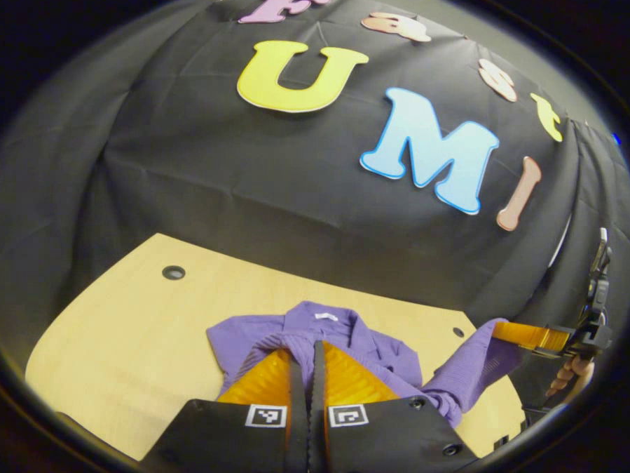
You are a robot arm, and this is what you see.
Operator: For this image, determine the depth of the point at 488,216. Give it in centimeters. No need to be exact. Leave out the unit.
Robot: 58
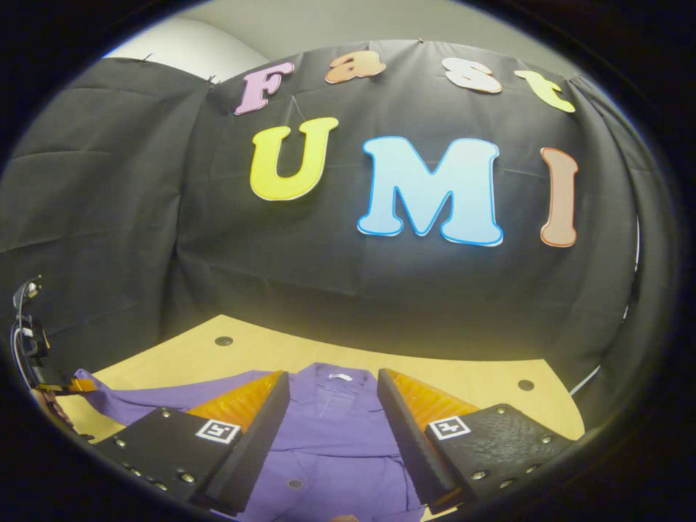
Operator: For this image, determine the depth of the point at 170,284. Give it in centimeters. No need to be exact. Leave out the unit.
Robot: 82
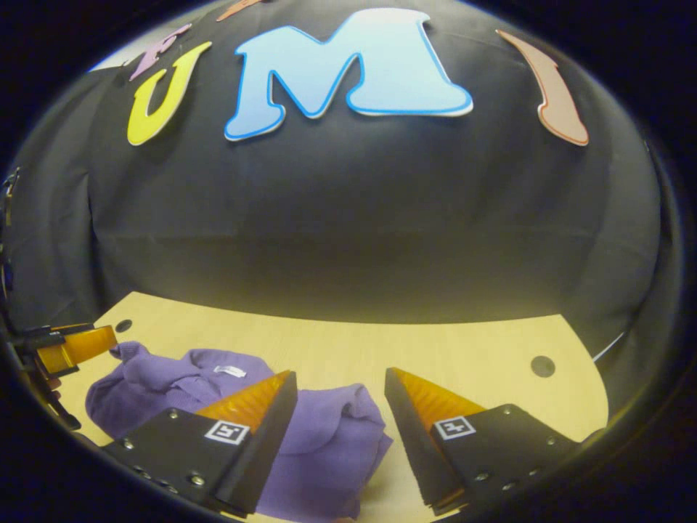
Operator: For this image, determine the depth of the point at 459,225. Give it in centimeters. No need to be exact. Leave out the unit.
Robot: 28
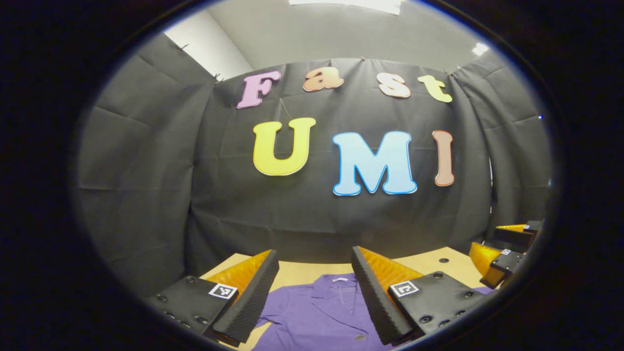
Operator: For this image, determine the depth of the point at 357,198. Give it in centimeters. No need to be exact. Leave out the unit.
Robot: 70
